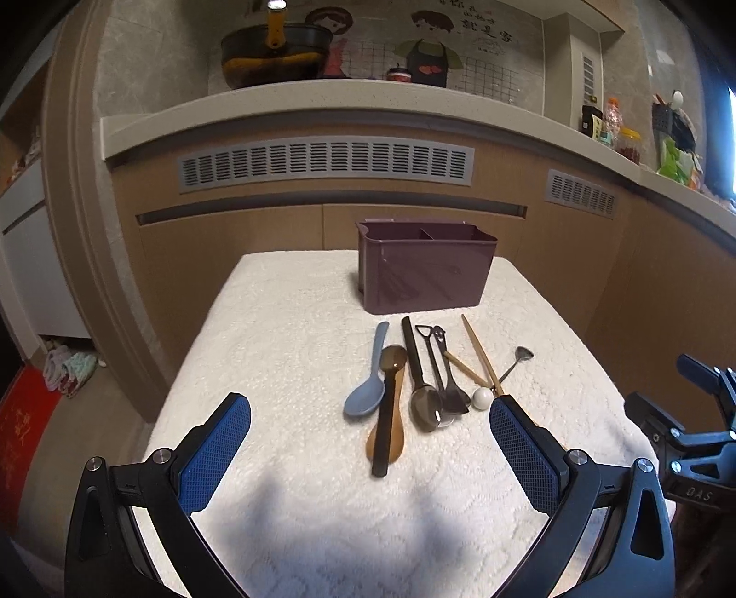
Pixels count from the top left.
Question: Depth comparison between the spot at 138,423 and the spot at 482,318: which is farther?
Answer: The spot at 138,423

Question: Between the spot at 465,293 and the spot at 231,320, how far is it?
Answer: 32.5 cm

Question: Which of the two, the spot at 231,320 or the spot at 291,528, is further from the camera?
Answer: The spot at 231,320

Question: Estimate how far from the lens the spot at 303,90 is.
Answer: 35.5 cm

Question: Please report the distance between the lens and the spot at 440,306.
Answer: 38.7 cm

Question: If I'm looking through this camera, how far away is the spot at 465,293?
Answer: 38.4 cm

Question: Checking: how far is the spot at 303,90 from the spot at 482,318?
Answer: 46.2 cm

